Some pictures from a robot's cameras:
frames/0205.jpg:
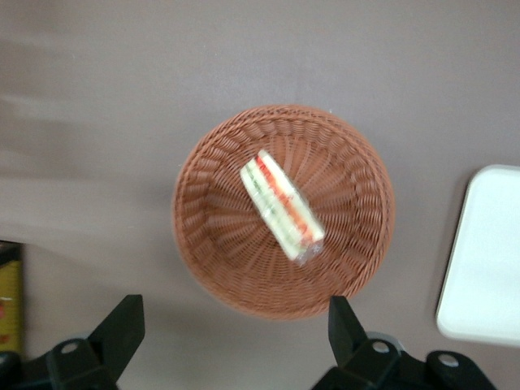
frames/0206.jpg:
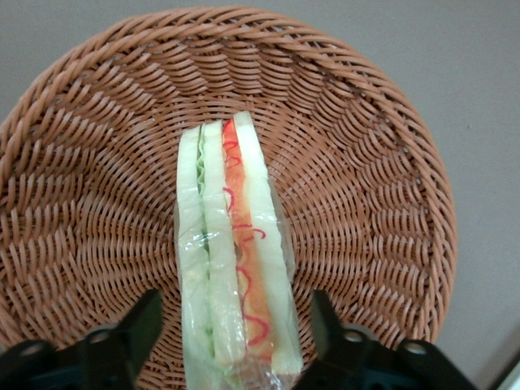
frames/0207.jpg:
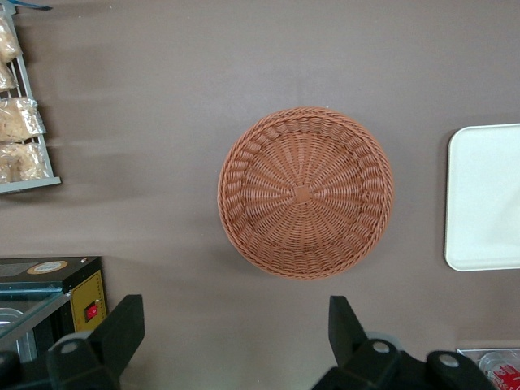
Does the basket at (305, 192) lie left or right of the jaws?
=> right
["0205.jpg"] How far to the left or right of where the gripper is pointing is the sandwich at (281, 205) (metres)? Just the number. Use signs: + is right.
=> 0.036
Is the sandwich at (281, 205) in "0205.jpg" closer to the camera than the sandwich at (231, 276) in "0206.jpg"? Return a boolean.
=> false
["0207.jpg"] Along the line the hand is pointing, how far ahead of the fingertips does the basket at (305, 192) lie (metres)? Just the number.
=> 0.408
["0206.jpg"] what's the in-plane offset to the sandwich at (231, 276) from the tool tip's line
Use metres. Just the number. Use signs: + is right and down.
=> -0.001, -0.023
